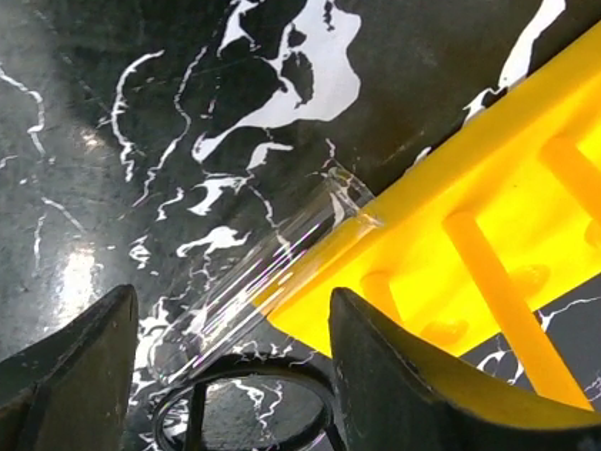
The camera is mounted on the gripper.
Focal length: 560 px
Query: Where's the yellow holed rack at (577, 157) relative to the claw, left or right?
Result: Right
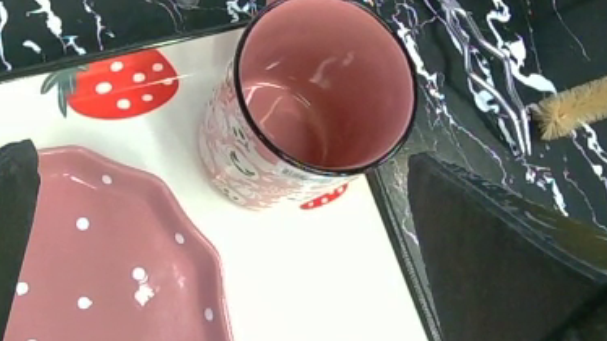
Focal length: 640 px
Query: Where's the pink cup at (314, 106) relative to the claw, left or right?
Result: Right
